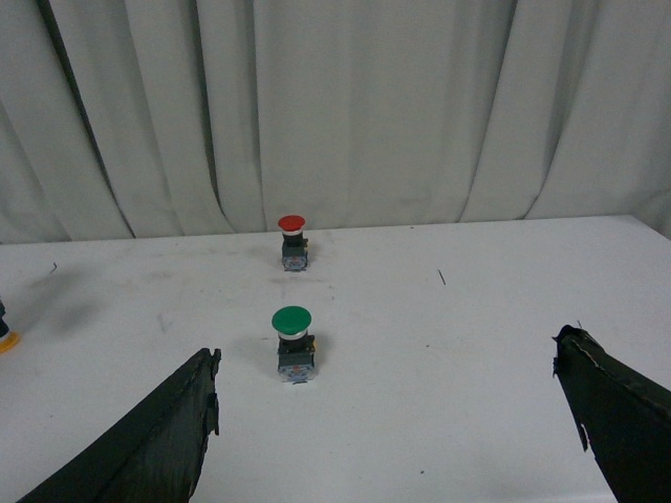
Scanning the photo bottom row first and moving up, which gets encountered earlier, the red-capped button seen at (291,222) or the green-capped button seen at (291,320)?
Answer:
The green-capped button
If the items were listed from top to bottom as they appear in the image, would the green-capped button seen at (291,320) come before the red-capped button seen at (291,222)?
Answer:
No
